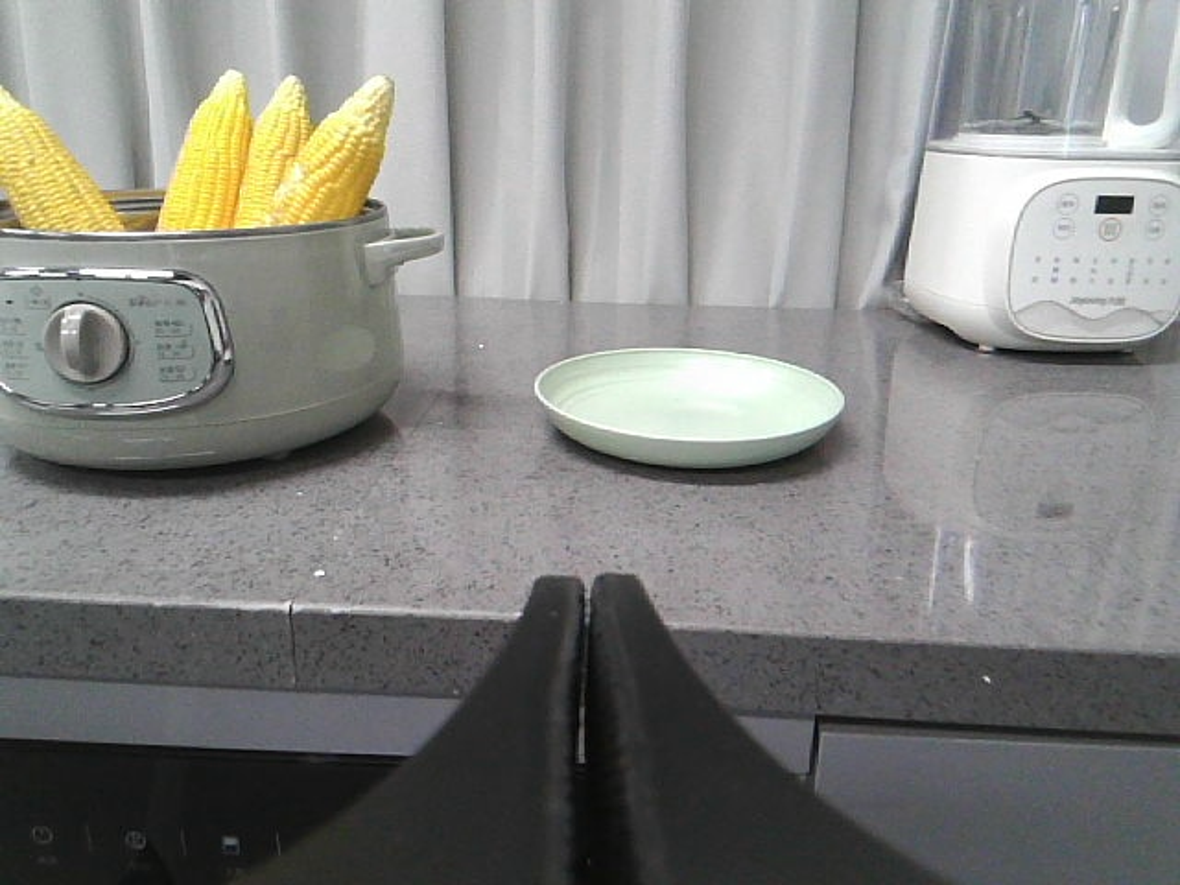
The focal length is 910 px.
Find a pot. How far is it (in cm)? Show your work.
Pixel: (190, 349)
Edge pixels: (221, 231), (221, 461)
Size in the image = 461 − 231 = 230 px
True size ≈ 12.1 cm
Depth = focal length × true size ÷ size in the image = 910 × 12.1 ÷ 230 = 47.9 cm
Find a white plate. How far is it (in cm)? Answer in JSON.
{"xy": [673, 406], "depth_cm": 62.1}
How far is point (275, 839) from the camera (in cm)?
44.3
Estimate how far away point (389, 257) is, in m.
0.53
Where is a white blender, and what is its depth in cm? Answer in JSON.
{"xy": [1046, 212], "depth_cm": 72.3}
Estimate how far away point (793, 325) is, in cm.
89.1
